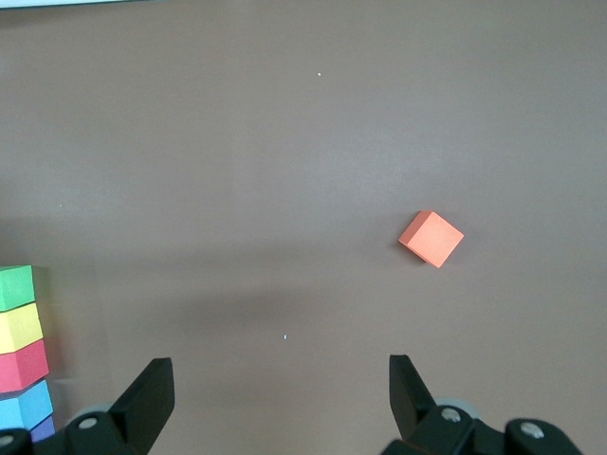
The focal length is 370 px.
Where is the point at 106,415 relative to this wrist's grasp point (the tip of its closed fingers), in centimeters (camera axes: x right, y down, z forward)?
(-4.7, -0.6, -5.9)

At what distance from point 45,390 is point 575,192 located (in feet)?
3.06

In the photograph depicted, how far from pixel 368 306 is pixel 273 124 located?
332 mm

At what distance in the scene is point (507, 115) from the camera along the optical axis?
574 mm

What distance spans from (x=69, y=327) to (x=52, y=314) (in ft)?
0.12

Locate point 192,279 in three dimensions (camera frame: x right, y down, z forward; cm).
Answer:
(-18.8, 8.3, 60.6)

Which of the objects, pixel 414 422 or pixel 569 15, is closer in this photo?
pixel 414 422

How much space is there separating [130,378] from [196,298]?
18.4cm

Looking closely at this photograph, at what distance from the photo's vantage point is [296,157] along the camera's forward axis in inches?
23.16

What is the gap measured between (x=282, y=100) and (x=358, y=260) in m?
0.28

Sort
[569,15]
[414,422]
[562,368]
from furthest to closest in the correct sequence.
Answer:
[562,368], [569,15], [414,422]

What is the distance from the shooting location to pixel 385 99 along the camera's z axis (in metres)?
0.58

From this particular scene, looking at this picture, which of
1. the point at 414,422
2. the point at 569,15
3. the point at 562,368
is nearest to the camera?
the point at 414,422

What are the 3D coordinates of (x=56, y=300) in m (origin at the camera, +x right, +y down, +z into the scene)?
(-0.421, 0.120, 0.614)

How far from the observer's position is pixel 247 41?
0.58 meters

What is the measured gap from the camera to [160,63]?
58.3 cm

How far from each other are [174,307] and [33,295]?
240 millimetres

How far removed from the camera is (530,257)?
23.16 inches

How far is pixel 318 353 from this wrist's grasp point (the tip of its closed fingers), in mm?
470

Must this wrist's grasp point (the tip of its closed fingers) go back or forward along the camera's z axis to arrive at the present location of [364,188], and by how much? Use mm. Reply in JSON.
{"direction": "forward", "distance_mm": 425}

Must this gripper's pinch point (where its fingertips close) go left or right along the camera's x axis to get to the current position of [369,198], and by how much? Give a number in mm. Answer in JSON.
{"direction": "right", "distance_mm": 113}

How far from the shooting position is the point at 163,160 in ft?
1.95

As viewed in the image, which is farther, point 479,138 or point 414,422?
point 479,138

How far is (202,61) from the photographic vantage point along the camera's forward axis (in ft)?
1.91

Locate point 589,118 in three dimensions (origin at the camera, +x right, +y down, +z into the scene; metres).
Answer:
(0.445, -0.174, 0.570)

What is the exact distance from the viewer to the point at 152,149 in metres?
0.59
